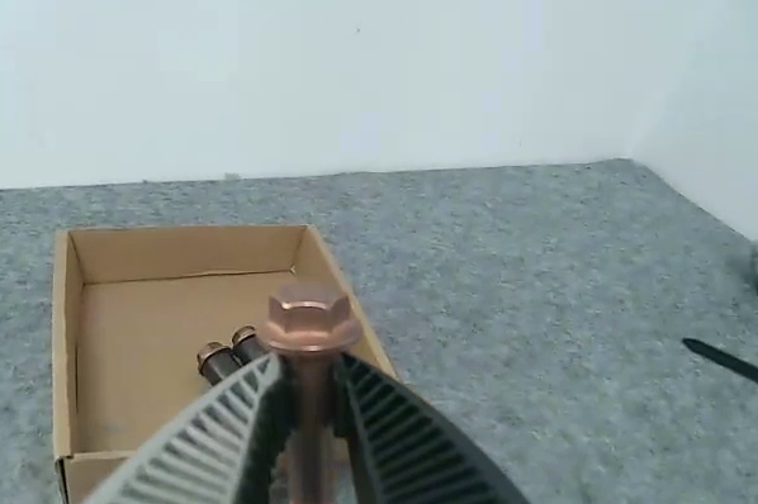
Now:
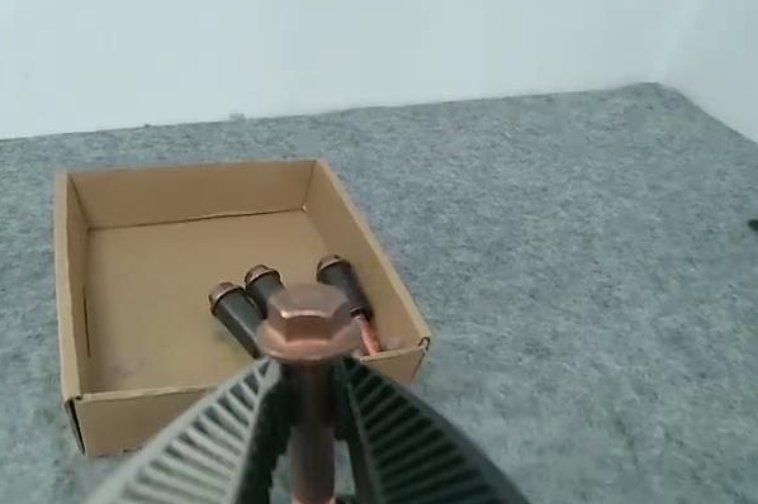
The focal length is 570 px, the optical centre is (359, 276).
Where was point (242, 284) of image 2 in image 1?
[230, 344]
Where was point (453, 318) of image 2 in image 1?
[431, 384]
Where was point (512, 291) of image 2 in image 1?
[488, 359]
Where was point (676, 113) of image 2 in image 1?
[647, 189]
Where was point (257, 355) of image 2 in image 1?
hidden
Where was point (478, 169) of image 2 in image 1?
[459, 237]
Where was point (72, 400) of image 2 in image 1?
[63, 459]
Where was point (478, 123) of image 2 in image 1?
[461, 192]
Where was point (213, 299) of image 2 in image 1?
[201, 358]
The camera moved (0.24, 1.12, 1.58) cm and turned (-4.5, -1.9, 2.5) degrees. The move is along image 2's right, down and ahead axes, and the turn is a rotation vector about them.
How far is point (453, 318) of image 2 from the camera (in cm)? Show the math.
Match in image 1: (431, 384)
Lens distortion: small
Corrected for the turn = (431, 384) rotated by (4.5, 1.9, -2.5) degrees = (453, 335)
Parallax in y = 335 - 318 = 17 px
Pixels from centre = 335 - 276 = 59 px
Depth = (focal length * move down - pixels from centre * move ahead) / parallax = (570 * 1.12 - 59 * 1.58) / 17 = (638.4 - 93.22) / 17 = 545.18 / 17 = 32.1 cm
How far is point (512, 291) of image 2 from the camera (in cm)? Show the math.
Match in image 1: (488, 359)
Lens distortion: small
Corrected for the turn = (488, 359) rotated by (4.5, 1.9, -2.5) degrees = (509, 308)
Parallax in y = 308 - 291 = 17 px
Pixels from centre = 308 - 276 = 32 px
Depth = (focal length * move down - pixels from centre * move ahead) / parallax = (570 * 1.12 - 32 * 1.58) / 17 = (638.4 - 50.56) / 17 = 587.84 / 17 = 34.6 cm
